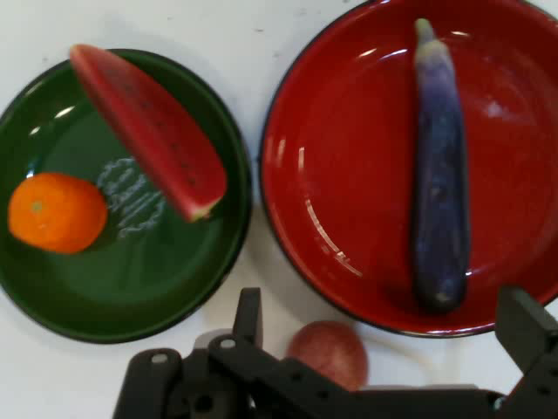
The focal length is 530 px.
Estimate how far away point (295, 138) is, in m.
0.40
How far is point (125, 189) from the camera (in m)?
0.42
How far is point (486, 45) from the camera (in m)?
0.39
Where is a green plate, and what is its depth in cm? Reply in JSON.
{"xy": [132, 301], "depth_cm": 41.6}
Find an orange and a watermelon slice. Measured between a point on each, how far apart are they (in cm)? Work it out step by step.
Orange: at (57, 212), depth ≈ 37.9 cm
Watermelon slice: at (149, 131), depth ≈ 34.5 cm
Offset in the image plane ≈ 9.1 cm
Depth offset = 37.9 − 34.5 = 3.4 cm
Total distance = √(offset in the image plane² + depth offset²) = √(9.1² + 3.4²) = 9.7 cm
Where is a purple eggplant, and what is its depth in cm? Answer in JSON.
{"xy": [438, 175], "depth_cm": 36.9}
